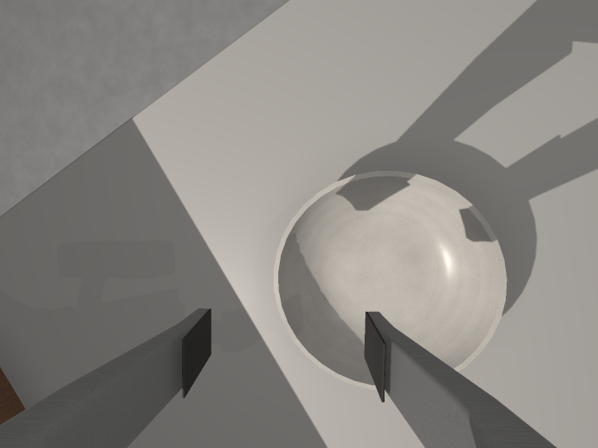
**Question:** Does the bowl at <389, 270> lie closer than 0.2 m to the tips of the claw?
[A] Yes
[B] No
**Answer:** A

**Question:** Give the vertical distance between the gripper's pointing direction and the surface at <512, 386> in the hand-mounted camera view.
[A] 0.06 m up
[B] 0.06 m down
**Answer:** B

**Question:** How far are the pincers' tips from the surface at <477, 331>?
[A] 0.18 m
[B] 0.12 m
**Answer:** B

